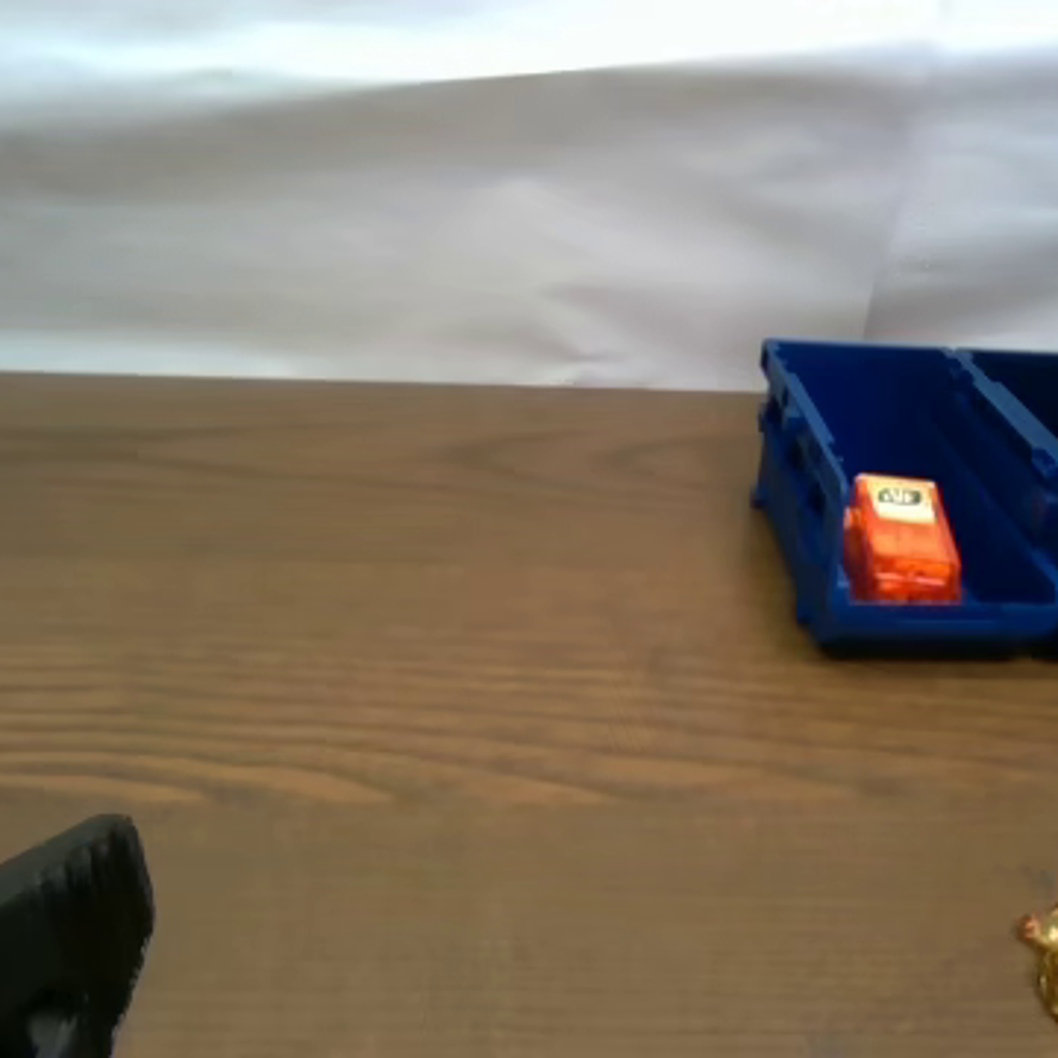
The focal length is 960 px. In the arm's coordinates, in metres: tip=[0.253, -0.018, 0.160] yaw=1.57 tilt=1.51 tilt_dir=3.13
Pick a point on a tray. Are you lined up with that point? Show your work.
Tray: at (933, 624)
Where the gripper would land if lowered vertically: below the image
Error right in the image: about 0.130 m
Error up in the image: about 0.246 m
Image right, in the arm's axes = (cos(yaw), sin(yaw)) = (cos(1.57), sin(1.57)) = (0.001, 1.000)
Image up, in the arm's axes = (-sin(yaw), cos(yaw)) = (-1.000, 0.001)
Move = error right * image right + error up * image up = 0.130 * (0.001, 1.000) + 0.246 * (-1.000, 0.001) = (-0.246, 0.130) m
Goal = tip + move = (0.253, -0.018) + (-0.246, 0.130) = (0.007, 0.112) m
Distance to move = sqrt((-0.246)^2 + 0.130^2) = 0.278 m
Lined up (within 0.02 m)? 0.278 >= 0.02, so no
